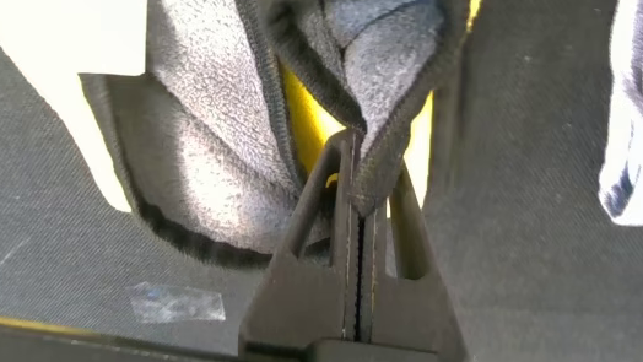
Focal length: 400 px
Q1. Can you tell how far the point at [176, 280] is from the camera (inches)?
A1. Close to 9.3 in.

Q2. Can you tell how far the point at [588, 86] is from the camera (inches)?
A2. Close to 6.7 in.

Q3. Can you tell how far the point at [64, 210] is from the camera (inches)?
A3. Close to 8.4 in.

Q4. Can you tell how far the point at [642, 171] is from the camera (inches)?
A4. Close to 6.6 in.

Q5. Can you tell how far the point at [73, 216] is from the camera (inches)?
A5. Close to 8.5 in.

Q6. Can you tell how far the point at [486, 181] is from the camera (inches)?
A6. Close to 7.7 in.

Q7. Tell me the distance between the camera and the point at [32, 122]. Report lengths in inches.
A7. It's roughly 7.4 in from the lens.

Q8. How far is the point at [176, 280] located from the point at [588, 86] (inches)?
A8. Approximately 9.3 in.

